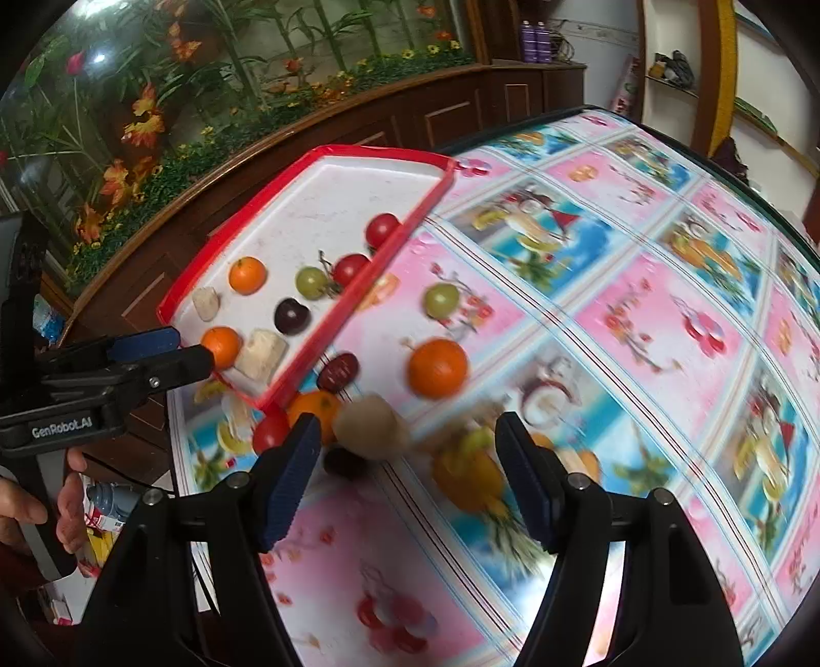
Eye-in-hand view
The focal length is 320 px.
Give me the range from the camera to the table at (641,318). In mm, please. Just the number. 180
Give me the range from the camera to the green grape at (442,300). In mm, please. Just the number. 205
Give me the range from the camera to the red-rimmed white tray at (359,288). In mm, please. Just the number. 220
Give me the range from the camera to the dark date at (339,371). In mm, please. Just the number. 193
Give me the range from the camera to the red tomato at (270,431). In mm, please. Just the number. 167
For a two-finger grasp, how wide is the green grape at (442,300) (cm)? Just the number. 2.5
